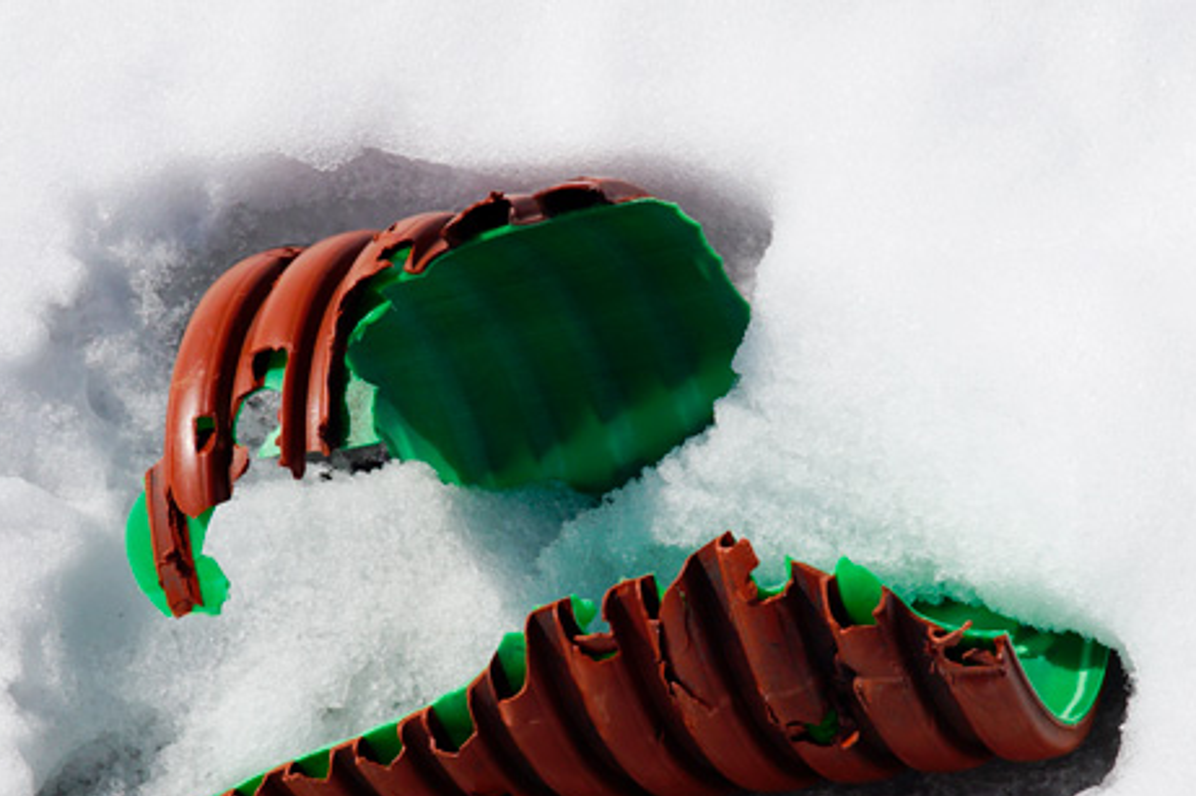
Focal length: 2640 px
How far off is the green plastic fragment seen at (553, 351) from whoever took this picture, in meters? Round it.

1.2 m.

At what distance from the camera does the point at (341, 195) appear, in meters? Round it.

1.3 m.

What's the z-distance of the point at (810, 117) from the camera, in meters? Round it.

1.2 m.

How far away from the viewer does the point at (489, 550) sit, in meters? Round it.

1.2 m.

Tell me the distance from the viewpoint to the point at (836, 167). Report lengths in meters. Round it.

1.2 m.

